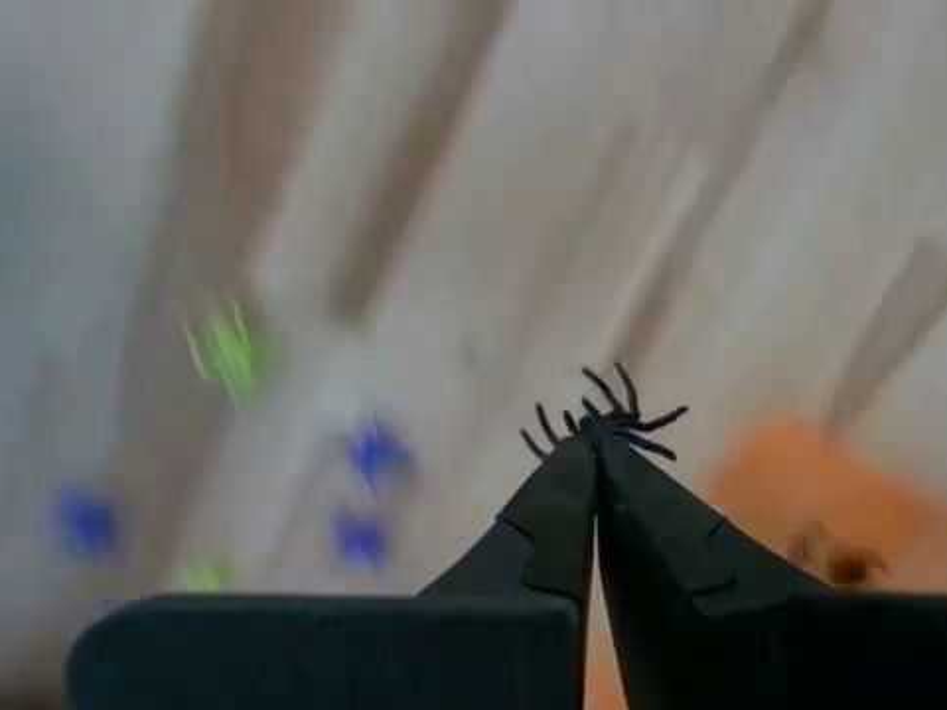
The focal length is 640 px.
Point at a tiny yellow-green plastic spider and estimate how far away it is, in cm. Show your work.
Position in the image: (229, 354)
Edges: (211, 312), (247, 400)
Apparent size = sqrt((247 - 211)^2 + (400 - 312)^2) = 95 px
Physical size: about 3.5 cm
Distance = focal length * physical size / apparent size = 640 * 3.5 / 95 = 23.6 cm
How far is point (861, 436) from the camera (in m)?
0.28
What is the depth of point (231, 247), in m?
0.22
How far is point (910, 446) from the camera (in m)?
0.29
